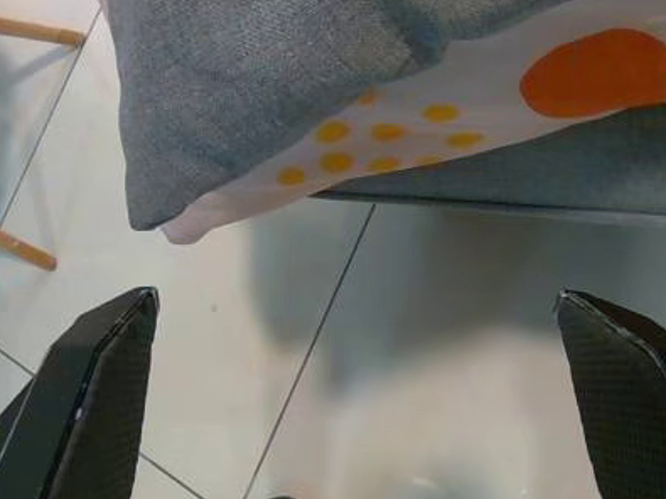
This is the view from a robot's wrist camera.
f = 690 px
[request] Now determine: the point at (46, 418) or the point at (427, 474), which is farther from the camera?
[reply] The point at (427, 474).
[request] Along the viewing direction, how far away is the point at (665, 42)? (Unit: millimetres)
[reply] Around 262 mm.
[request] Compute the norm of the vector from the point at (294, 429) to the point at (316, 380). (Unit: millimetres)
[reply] Around 62 mm.
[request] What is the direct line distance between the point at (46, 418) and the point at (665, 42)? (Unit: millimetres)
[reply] Around 264 mm.
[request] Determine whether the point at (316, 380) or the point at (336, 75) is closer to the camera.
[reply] The point at (336, 75).
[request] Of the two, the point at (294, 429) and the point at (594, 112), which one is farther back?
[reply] The point at (294, 429).
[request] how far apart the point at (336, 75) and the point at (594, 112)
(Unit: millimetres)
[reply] Around 162 mm.
